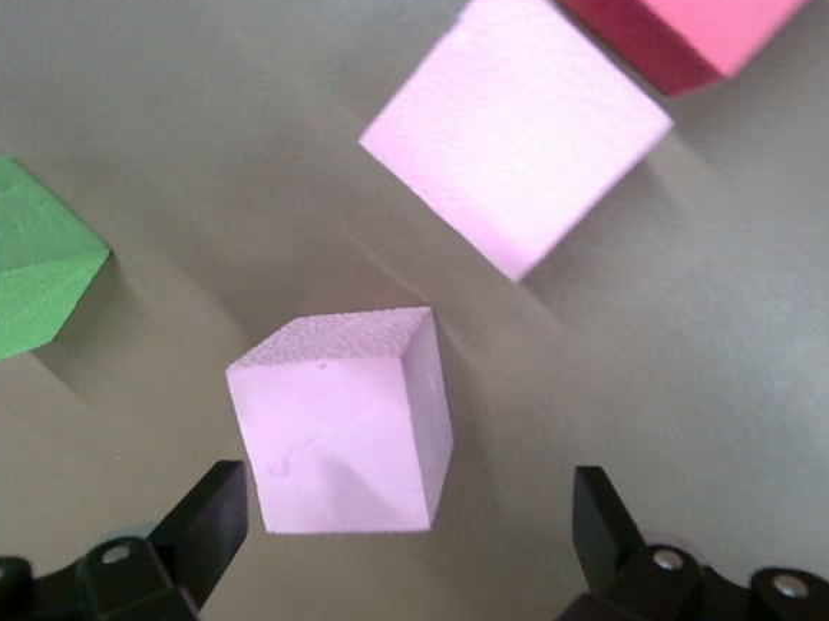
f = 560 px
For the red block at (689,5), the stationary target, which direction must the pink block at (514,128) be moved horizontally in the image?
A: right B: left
A: right
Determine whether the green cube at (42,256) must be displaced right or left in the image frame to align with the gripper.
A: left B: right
B: right
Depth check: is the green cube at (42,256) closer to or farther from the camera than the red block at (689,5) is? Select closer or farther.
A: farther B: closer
A: farther
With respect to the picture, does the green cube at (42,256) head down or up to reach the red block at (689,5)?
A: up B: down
A: up
